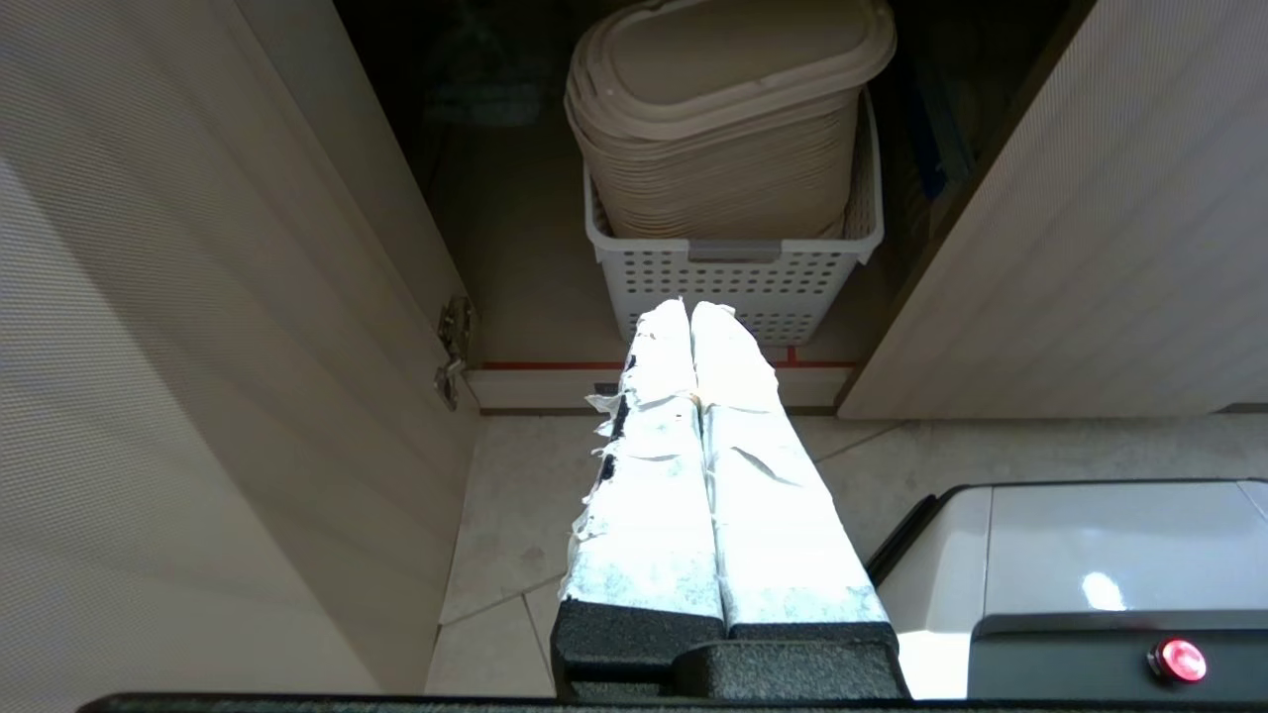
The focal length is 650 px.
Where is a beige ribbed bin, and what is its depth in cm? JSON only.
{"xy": [715, 82], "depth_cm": 45.7}
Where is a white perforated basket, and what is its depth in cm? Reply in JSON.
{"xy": [777, 278], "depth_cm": 58.8}
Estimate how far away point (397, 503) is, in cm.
50.9
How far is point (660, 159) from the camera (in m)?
0.49
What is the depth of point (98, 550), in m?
0.24
